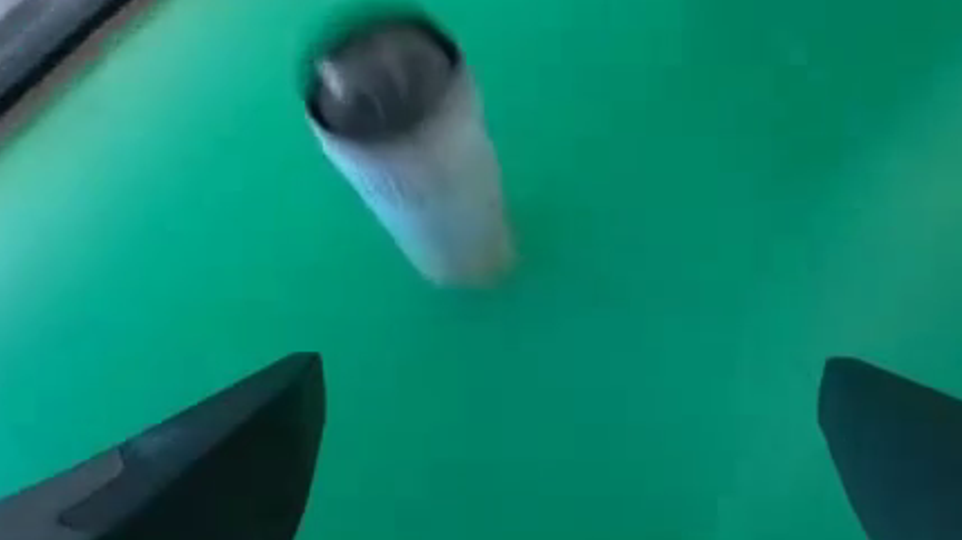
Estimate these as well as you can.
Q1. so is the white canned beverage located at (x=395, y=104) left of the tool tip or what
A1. Yep.

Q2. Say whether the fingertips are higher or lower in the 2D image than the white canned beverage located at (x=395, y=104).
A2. Lower.

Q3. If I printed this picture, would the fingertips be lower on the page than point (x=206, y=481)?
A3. Nope.

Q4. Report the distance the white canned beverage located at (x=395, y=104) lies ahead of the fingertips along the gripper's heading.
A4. 13.5 cm.

